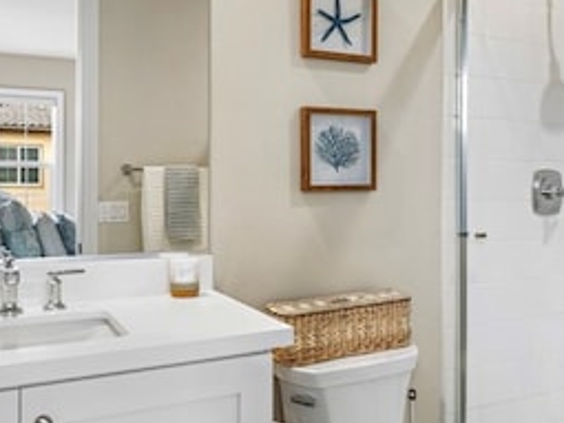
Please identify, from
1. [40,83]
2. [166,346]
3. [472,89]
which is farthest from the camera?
[472,89]

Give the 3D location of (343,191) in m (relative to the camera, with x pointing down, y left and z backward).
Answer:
(-0.06, -0.20, -2.10)

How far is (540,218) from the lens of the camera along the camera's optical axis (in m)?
2.37

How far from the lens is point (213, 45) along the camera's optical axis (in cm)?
190

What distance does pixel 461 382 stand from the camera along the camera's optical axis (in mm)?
2283

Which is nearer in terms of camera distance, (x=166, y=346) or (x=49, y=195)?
(x=166, y=346)

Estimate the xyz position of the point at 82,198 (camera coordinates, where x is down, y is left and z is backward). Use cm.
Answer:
(-3, 50, -179)

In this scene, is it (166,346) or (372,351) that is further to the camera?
(372,351)

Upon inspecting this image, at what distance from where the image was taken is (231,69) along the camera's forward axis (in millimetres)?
1930

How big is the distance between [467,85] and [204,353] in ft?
4.65

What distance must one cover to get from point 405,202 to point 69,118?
1.06 metres

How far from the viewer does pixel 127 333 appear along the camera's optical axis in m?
1.41

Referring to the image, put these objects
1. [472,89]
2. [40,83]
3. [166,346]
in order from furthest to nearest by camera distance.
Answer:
1. [472,89]
2. [40,83]
3. [166,346]

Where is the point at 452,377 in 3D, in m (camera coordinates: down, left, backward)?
(0.57, -0.59, -2.29)

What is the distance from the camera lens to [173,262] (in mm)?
1789

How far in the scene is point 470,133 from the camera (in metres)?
2.27

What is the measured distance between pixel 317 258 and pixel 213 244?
34 centimetres

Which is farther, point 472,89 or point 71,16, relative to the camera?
point 472,89

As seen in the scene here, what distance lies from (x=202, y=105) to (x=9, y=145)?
494 mm

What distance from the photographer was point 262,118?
1978mm

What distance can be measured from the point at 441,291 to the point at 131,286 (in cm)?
105

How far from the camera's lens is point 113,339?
132 cm

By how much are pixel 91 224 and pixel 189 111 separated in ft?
1.30
